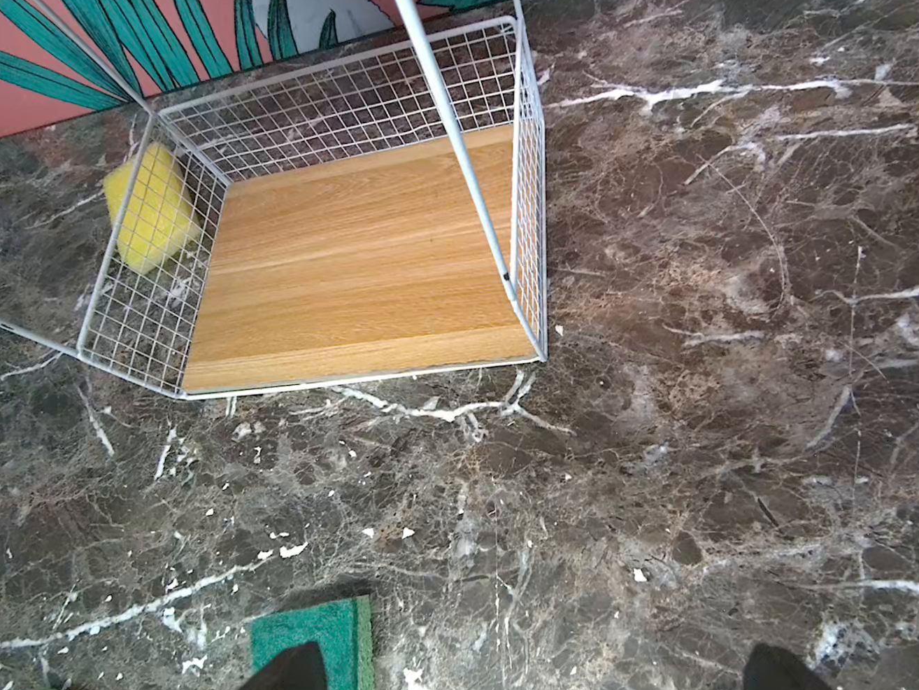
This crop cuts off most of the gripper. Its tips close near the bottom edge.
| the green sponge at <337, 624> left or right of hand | Left. |
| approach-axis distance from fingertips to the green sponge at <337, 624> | 135 millimetres. |
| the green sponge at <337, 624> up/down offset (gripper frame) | Down by 151 millimetres. |
